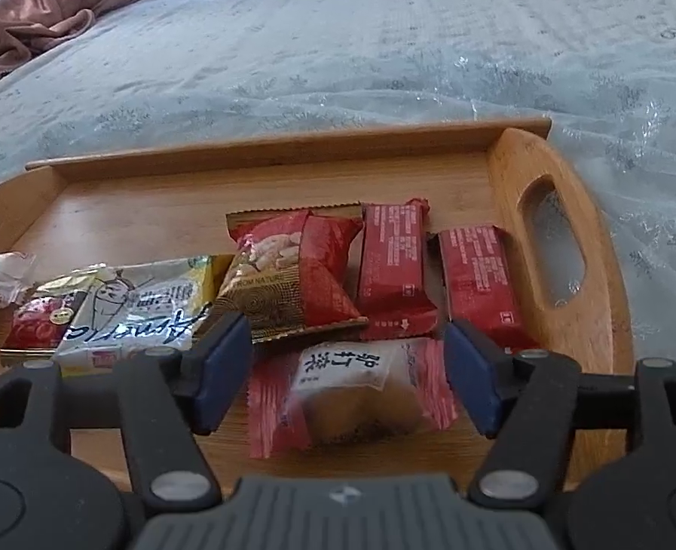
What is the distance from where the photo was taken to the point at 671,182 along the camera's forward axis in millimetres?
256

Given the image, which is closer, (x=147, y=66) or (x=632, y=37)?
(x=632, y=37)

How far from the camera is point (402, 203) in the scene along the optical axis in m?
0.290

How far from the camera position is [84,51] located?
866mm

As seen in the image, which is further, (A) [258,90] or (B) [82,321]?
(A) [258,90]

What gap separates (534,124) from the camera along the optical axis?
12.12 inches

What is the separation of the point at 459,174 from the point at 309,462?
7.50 inches

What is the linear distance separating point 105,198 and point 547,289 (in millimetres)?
277

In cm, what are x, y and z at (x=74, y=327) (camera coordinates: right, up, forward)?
(-10.7, -2.4, 21.3)

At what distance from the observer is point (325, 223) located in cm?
23.3

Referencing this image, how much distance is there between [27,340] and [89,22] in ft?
3.855

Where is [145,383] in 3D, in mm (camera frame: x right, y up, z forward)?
(-31, -18, 87)

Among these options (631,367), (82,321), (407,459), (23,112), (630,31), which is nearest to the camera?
(631,367)

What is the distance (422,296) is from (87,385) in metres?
0.145

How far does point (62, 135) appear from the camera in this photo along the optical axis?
0.434 m

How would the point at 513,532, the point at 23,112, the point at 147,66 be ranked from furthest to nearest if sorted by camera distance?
the point at 147,66, the point at 23,112, the point at 513,532

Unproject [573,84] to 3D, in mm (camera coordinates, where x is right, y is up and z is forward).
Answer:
(151, 117, 321)

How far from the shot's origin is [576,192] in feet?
0.713

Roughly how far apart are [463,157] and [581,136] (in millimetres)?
71

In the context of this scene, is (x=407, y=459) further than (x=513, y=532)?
Yes

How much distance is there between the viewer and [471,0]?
73.9 centimetres

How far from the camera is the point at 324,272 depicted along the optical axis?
0.202m

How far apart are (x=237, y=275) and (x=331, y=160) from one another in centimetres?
15.4
